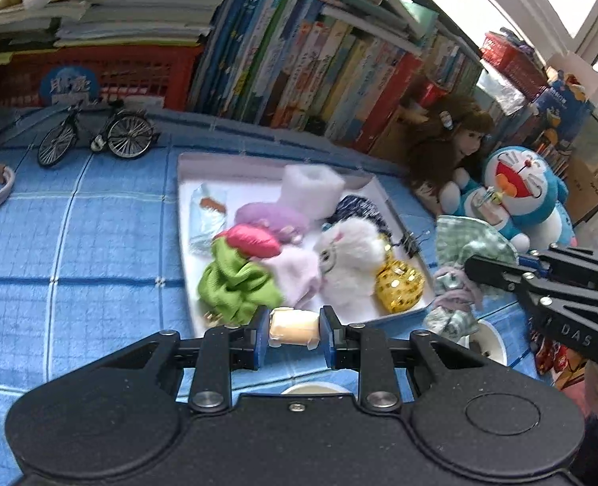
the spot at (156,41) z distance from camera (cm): 27.2
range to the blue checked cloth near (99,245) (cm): 24.5
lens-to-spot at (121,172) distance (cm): 30.9
